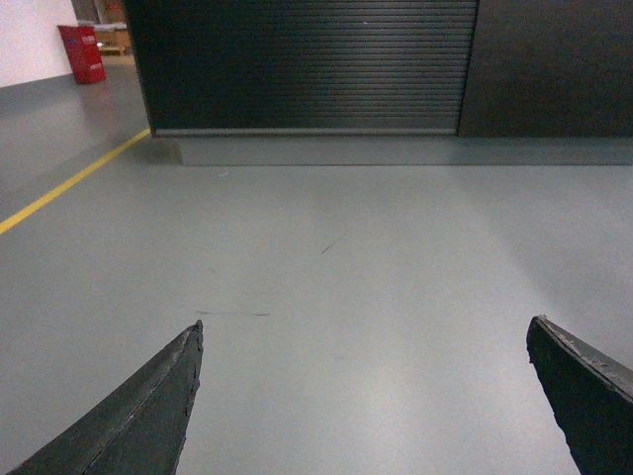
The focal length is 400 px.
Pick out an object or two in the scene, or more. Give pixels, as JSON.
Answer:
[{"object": "plain dark panel", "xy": [554, 69]}]

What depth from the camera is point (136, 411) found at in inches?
2.81

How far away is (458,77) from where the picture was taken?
163.6 cm

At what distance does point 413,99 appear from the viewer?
5.554 ft

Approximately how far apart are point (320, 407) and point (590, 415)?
2.460ft

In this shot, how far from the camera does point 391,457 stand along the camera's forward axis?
68.3 centimetres

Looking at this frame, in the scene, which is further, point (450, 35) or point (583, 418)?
point (450, 35)

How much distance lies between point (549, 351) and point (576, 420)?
14mm

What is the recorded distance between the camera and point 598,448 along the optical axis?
0.07 metres

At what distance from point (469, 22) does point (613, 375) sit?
5.822 feet

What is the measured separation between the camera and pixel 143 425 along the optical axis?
73 millimetres

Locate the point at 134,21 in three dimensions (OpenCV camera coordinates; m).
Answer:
(-0.780, -0.903, 1.592)

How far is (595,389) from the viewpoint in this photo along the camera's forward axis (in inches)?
2.98

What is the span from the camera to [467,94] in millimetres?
1656

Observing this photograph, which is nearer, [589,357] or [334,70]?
[589,357]

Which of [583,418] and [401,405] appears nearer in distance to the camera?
[583,418]

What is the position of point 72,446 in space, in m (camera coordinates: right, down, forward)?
(-0.042, 0.033, 0.064)
